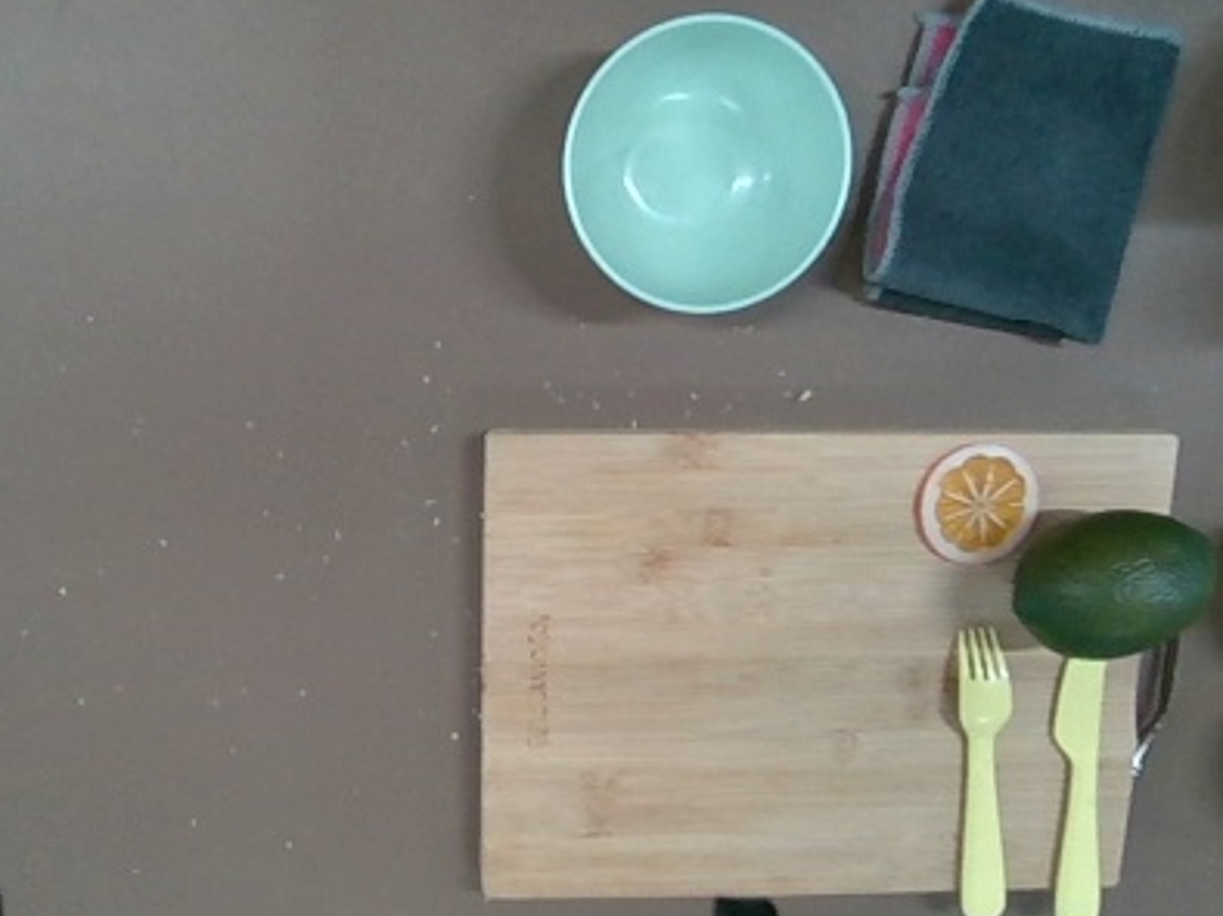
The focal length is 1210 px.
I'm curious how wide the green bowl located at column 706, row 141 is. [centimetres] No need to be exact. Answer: About 12 centimetres across.
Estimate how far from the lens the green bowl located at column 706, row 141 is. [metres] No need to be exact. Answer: Somewhere near 0.53 metres.
